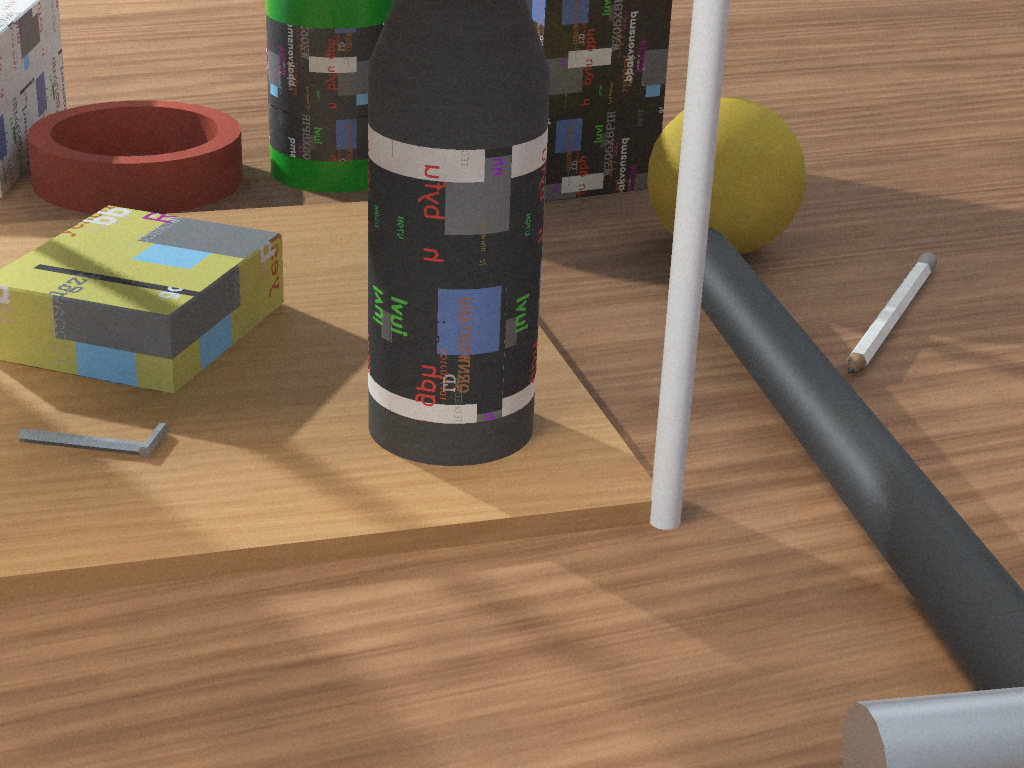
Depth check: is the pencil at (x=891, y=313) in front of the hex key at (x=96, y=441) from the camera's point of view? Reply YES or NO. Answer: NO
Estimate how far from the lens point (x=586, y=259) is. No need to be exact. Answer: approx. 27 inches
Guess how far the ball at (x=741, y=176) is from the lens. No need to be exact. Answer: approx. 26 inches
